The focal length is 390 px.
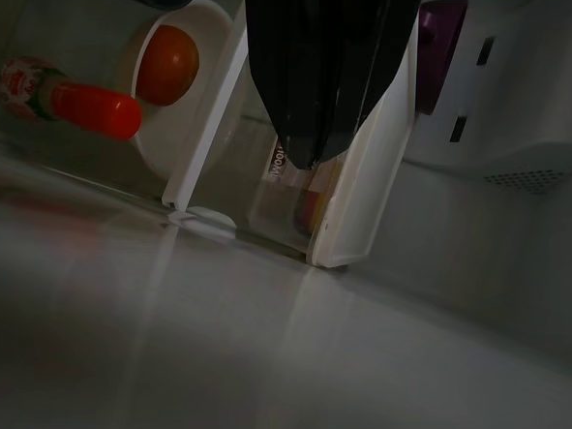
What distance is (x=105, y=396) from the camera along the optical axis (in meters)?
0.088

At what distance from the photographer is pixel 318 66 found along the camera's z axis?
7.0 cm

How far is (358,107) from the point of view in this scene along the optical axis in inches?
2.97

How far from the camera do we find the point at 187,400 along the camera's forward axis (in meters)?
0.089

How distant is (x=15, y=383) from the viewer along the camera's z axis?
88mm

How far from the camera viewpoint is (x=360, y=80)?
7.0 cm

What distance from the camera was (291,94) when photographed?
0.076 metres
